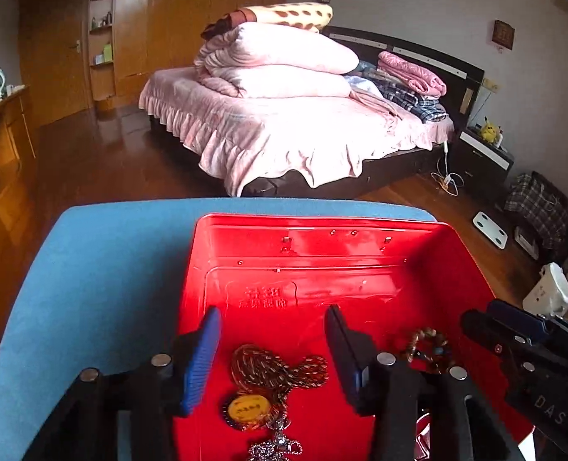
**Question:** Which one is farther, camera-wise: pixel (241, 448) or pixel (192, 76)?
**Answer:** Pixel (192, 76).

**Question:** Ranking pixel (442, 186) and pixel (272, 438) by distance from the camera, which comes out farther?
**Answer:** Pixel (442, 186).

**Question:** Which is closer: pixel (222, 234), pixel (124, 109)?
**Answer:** Pixel (222, 234).

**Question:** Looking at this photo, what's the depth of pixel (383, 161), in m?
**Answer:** 1.21 meters.

